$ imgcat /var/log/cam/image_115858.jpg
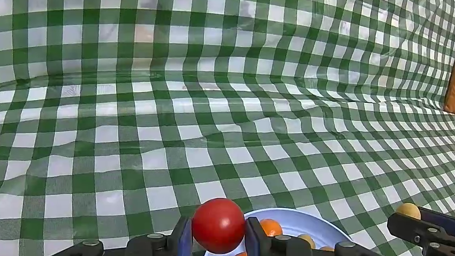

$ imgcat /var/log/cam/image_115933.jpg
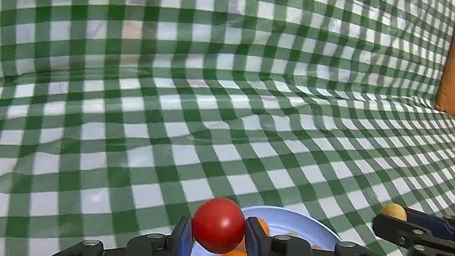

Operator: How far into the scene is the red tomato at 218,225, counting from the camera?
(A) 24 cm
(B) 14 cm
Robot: B
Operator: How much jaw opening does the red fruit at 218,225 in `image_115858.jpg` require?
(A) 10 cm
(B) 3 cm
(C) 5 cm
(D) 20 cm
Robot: B
